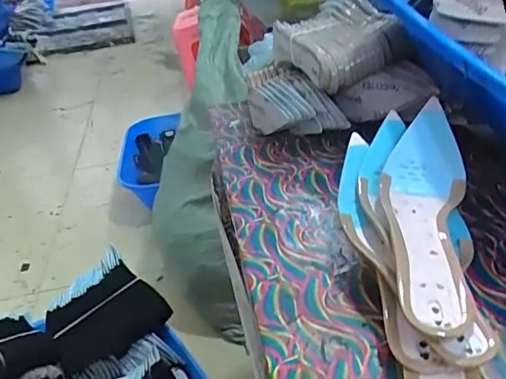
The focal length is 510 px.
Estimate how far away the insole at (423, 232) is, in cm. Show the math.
Edges: (431, 98), (437, 336)
True span: about 21.0 cm
Span in pixels = sqrt((437 - 431)^2 + (336 - 98)^2) = 238 px
Depth = focal length * true span / span in pixels = 510 * 21.0 / 238 = 45.0 cm
